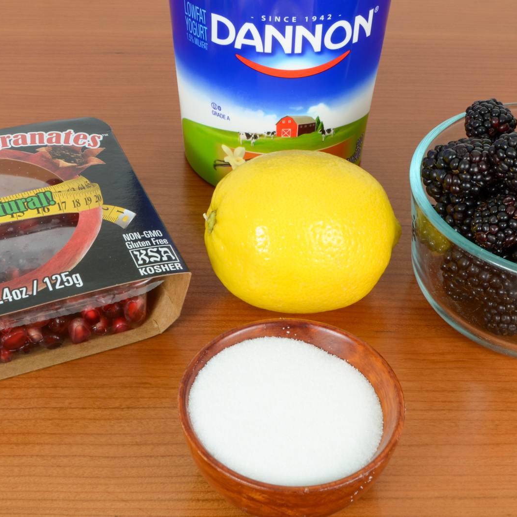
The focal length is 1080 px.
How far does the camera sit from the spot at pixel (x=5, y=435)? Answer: 44.9cm
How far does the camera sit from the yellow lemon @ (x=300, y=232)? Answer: 46.3cm
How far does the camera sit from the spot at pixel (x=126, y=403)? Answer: 46.3cm
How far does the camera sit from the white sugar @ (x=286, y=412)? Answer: 42.6cm
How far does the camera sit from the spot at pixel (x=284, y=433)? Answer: 41.9cm
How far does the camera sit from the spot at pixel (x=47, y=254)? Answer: 47.1cm
